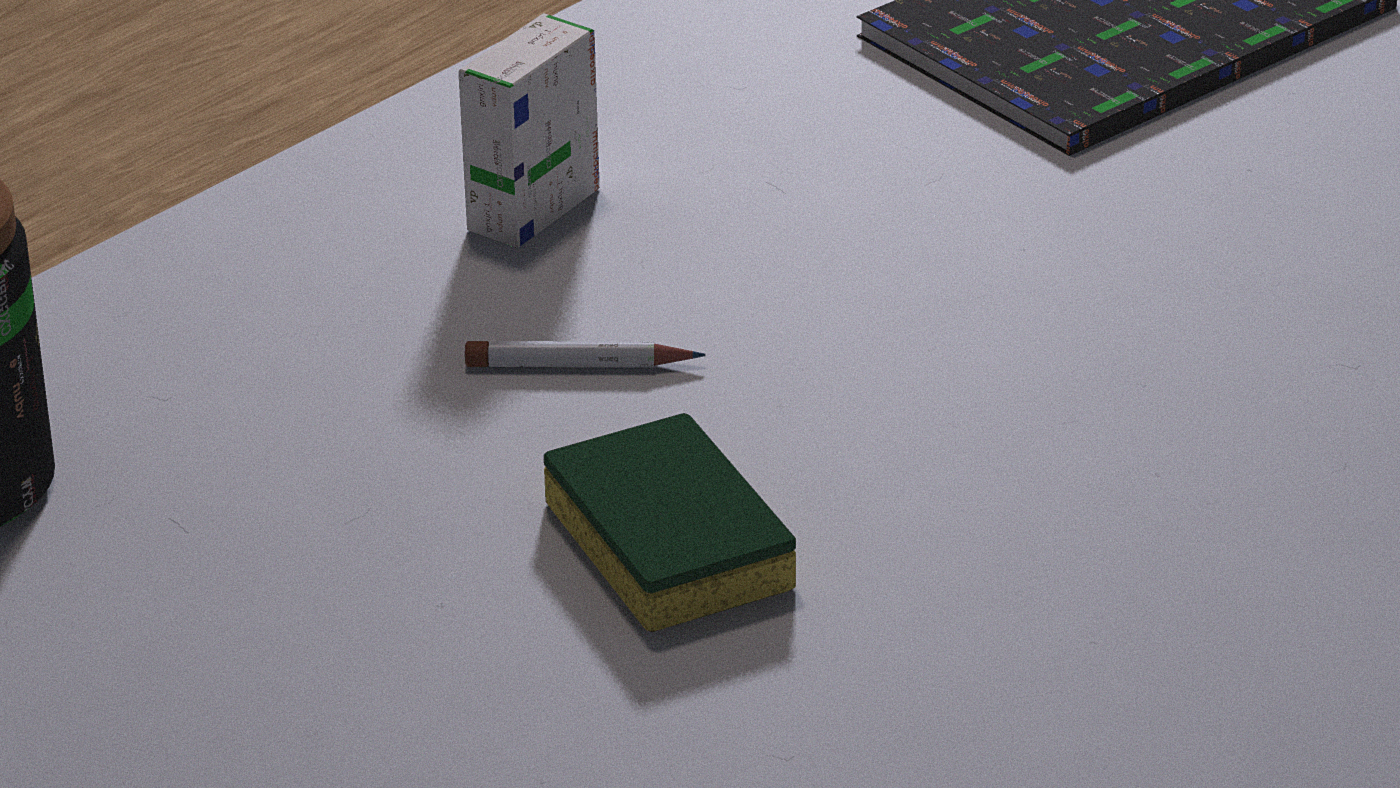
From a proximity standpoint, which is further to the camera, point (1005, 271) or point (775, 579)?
point (1005, 271)

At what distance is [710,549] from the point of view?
1.67m

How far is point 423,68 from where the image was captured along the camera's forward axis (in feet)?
12.70

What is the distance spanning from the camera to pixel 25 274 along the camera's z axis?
5.552 ft

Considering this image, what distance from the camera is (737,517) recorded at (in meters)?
1.69

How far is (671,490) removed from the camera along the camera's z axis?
1703 mm

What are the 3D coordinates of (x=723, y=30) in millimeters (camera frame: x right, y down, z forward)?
(12, -186, 2086)

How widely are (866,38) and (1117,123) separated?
15.4 centimetres

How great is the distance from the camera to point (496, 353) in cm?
182.3

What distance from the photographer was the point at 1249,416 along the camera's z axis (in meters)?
1.79

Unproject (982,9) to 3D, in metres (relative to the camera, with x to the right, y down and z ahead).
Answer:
(0.144, -0.195, 2.076)

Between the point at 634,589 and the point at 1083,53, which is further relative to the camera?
the point at 1083,53

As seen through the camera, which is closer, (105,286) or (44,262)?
(105,286)

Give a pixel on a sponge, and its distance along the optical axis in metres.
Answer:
(669, 521), 1.684 metres

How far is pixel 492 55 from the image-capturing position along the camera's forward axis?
6.196ft

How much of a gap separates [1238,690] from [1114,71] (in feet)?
1.58

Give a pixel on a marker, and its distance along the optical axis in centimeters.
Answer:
(573,354), 182.2 centimeters

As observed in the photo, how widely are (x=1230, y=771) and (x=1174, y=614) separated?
102 millimetres

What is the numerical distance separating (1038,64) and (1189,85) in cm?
7.6
